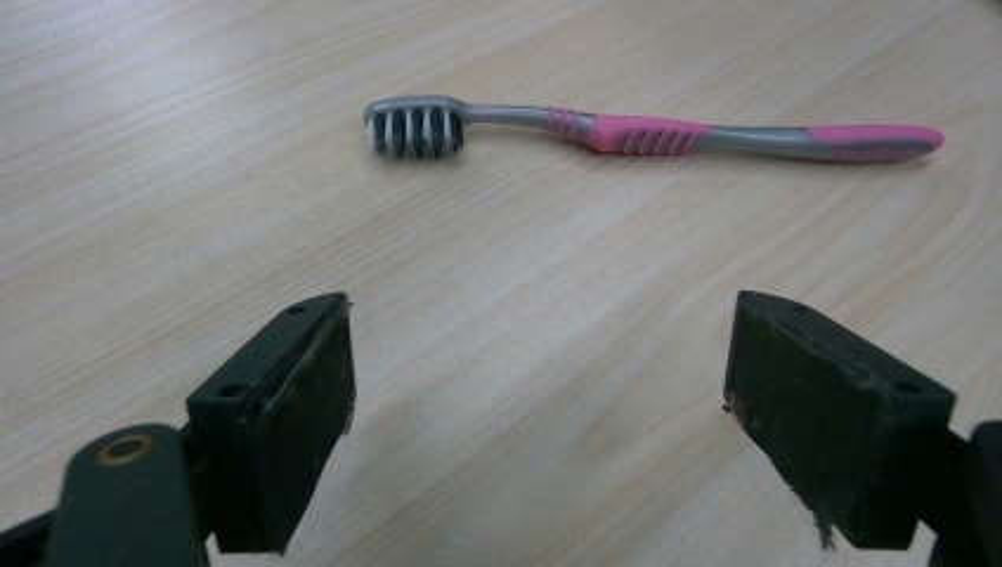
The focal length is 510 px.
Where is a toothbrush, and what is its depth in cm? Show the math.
Pixel: (414, 124)
Opposite edges: (367, 127), (936, 130)
Apparent span = √((936 − 367)² + (130 − 127)²) = 569 px
True span ≈ 18.2 cm
Distance from the camera = focal length × true span / apparent span = 510 × 18.2 / 569 = 16.3 cm
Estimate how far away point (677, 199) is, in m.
0.158
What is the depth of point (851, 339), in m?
0.076
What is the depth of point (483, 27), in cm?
19.1
